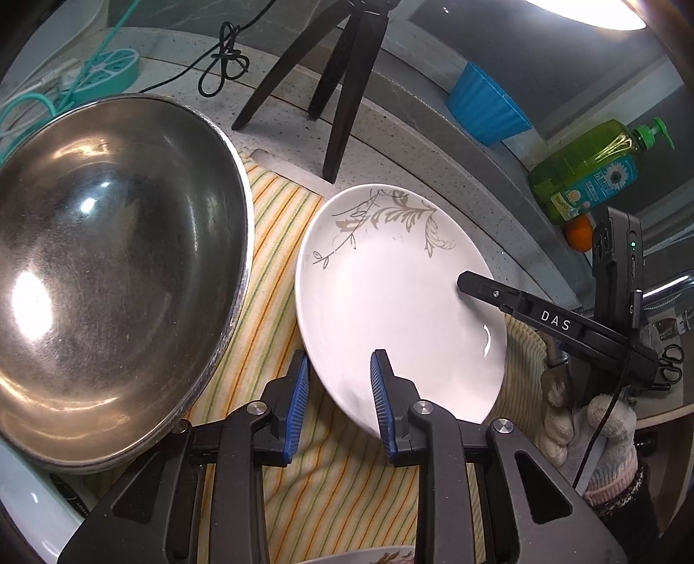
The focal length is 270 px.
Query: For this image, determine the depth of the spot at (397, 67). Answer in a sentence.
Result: It's about 25.0 cm away.
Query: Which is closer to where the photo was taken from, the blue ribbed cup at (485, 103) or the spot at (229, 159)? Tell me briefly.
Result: The spot at (229, 159), by the look of it.
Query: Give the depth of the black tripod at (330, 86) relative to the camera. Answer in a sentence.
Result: The camera is 21.0 cm from the black tripod at (330, 86).
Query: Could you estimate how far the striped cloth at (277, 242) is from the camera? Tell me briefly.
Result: Somewhere near 16.1 cm.
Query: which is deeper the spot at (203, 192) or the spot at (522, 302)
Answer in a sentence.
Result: That would be the spot at (522, 302).
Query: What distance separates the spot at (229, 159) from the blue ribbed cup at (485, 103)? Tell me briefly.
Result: Roughly 28.7 cm in a straight line.
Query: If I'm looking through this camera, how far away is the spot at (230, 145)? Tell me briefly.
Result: About 8.3 cm.
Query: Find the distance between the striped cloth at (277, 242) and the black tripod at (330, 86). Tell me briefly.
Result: Approximately 18.3 cm.
